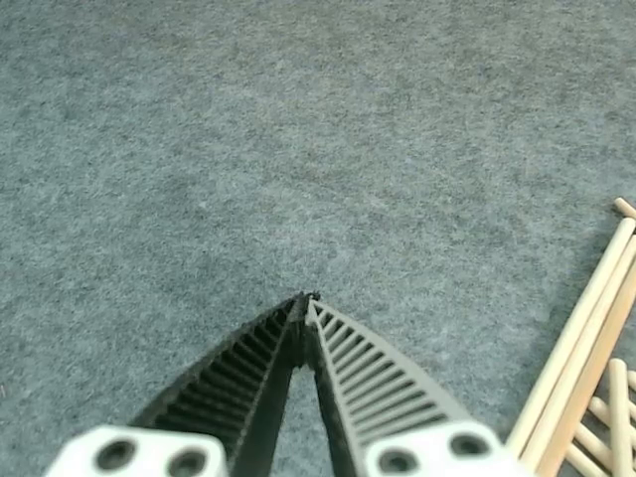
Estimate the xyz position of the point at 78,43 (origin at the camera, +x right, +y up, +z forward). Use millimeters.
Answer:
(-171, 138, 319)

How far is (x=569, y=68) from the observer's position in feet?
0.815

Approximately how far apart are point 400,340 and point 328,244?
2.15 inches

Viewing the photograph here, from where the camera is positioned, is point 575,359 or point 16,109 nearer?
point 575,359

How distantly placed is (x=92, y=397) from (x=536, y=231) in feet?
0.660

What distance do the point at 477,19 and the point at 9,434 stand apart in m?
0.326

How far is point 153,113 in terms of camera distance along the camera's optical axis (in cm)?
27.0

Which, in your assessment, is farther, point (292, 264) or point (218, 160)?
point (218, 160)

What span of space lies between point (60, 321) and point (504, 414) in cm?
19.1

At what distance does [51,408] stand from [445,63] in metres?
0.263

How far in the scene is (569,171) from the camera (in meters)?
0.213

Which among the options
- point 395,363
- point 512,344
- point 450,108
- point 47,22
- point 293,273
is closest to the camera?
point 395,363

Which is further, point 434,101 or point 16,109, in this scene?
point 16,109

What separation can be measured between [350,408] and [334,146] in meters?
0.171

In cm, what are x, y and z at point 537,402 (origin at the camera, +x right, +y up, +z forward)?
(7.7, -5.8, 15.8)

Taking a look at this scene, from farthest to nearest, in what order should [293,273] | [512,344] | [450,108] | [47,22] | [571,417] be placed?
[47,22]
[450,108]
[293,273]
[512,344]
[571,417]

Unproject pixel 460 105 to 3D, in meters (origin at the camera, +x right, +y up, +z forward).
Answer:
(0.076, 0.071, 0.244)

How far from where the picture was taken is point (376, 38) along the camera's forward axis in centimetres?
28.2

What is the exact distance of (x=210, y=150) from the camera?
0.248m

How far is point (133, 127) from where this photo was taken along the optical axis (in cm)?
26.5

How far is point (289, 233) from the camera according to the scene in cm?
21.4

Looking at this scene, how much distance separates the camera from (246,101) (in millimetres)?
266

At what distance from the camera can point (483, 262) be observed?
194mm
